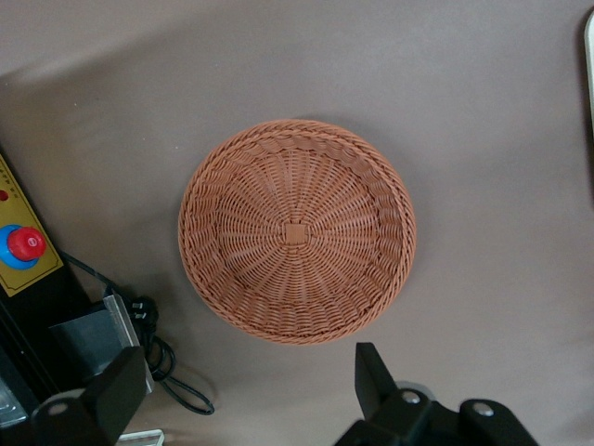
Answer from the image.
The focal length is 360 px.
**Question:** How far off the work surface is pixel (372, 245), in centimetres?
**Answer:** 1.6

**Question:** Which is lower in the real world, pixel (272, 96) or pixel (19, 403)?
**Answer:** pixel (272, 96)

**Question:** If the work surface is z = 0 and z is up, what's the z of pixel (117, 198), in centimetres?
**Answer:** 0.0

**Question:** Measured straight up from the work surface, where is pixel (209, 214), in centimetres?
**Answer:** 2.1

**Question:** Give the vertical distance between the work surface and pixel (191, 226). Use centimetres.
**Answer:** 4.9

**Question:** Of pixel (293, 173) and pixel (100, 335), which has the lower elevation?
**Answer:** pixel (293, 173)

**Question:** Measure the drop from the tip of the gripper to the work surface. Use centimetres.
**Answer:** 33.1

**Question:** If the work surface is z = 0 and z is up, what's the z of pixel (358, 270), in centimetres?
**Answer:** 1.6

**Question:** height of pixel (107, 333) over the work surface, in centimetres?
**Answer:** 7.5

